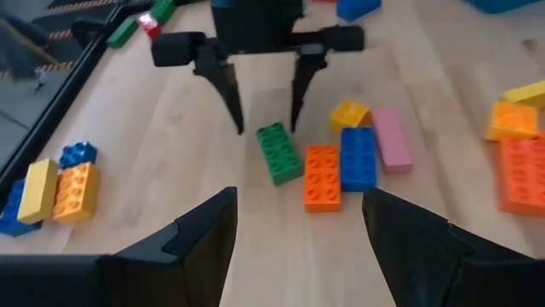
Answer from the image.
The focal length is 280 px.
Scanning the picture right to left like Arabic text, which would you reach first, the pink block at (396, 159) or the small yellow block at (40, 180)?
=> the pink block
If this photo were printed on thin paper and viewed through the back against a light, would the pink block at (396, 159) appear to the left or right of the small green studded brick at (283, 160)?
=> left
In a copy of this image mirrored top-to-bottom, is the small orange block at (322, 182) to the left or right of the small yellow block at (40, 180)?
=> right
